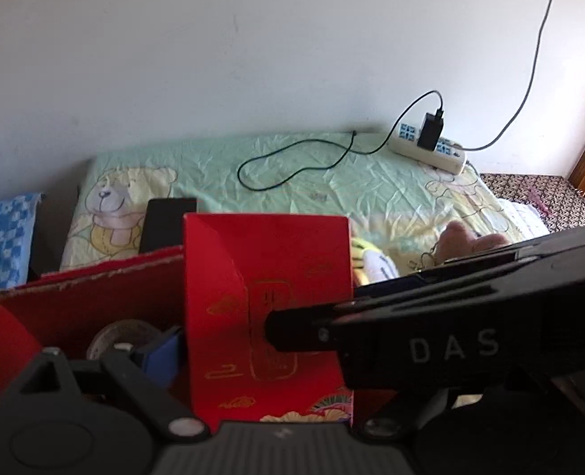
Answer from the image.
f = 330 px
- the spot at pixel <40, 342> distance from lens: 0.24 meters
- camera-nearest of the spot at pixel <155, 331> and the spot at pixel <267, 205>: The spot at pixel <155, 331>
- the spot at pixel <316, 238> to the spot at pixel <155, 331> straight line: 0.19 meters
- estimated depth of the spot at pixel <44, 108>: 0.43 meters
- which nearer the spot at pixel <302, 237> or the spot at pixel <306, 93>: The spot at pixel <302, 237>
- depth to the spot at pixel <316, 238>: 0.15 meters
